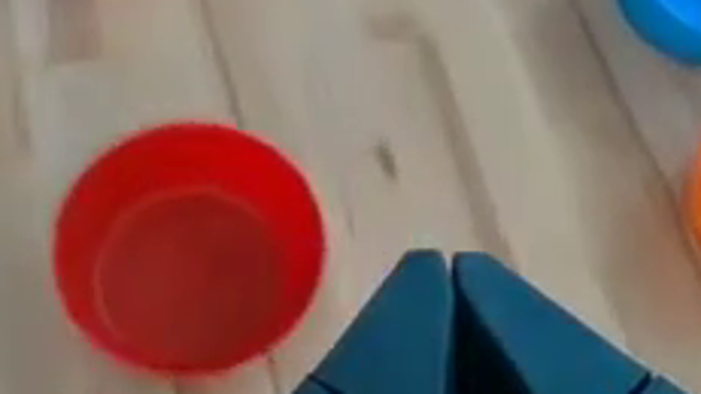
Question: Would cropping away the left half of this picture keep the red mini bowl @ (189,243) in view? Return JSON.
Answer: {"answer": "no"}

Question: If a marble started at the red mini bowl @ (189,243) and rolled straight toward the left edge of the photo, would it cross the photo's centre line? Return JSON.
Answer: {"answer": "no"}

